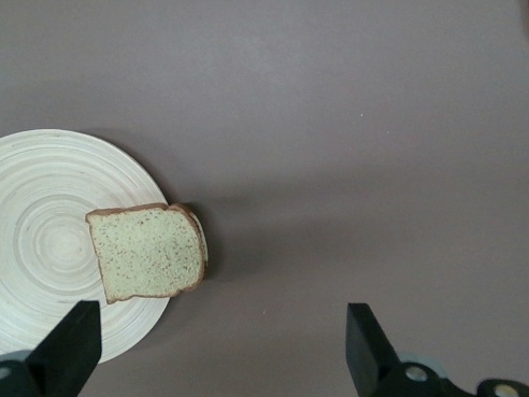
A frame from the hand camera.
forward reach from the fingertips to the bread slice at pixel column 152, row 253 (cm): 31.2
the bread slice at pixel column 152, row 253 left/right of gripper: left
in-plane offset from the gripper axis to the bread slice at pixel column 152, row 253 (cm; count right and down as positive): -10.6, 8.1
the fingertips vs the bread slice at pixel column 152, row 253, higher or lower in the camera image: lower
